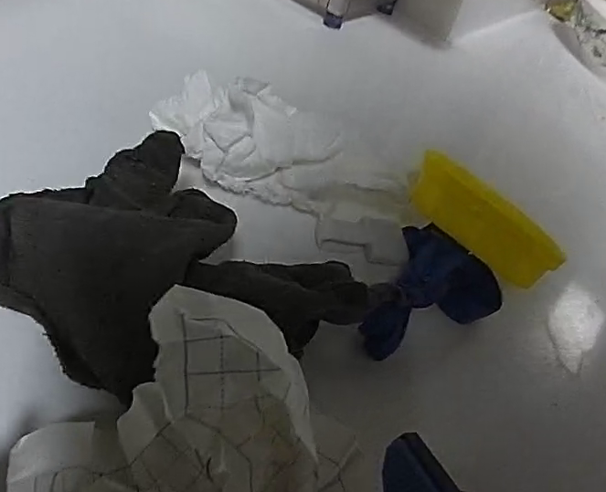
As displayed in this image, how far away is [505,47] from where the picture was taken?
43.4 cm

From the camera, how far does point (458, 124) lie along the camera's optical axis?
31.3 centimetres

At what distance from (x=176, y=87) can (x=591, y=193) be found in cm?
25.2

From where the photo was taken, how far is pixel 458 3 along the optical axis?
0.370 metres

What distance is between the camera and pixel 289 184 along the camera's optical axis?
8.84 inches

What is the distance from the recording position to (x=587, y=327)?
236mm

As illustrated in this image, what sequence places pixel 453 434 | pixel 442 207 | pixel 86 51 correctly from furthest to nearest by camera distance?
pixel 86 51 > pixel 442 207 > pixel 453 434

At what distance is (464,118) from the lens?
32.0 centimetres

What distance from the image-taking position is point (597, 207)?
1.014 feet

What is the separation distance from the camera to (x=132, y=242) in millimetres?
139

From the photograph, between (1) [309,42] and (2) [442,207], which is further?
(1) [309,42]

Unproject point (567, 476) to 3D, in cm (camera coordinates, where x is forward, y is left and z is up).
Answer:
(18.0, -10.3, -8.1)

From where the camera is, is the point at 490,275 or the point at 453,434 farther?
the point at 490,275

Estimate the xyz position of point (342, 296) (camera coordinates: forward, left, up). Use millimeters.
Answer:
(163, -12, -14)

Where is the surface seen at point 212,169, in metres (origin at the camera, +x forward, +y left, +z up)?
(0.213, 0.034, 0.030)

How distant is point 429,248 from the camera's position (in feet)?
0.639

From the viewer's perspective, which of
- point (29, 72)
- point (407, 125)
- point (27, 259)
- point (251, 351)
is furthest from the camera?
point (407, 125)

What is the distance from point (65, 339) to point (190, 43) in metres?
0.202

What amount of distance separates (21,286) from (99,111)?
0.114 m

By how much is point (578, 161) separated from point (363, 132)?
0.167m

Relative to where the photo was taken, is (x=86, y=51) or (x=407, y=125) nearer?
(x=86, y=51)

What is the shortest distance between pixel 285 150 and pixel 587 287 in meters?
0.163

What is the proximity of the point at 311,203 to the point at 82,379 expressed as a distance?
0.118 meters
